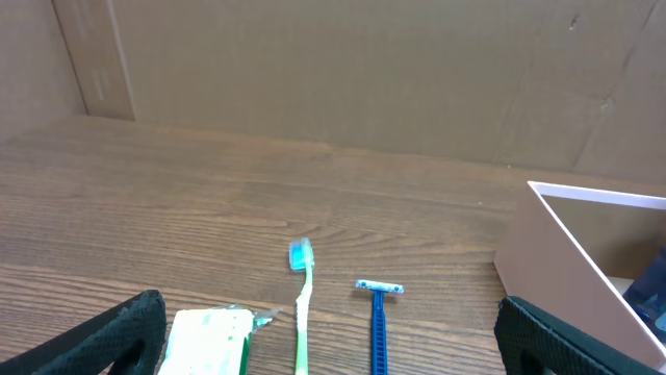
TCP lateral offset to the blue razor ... right by 4 cm
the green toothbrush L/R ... left
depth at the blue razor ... 31 cm
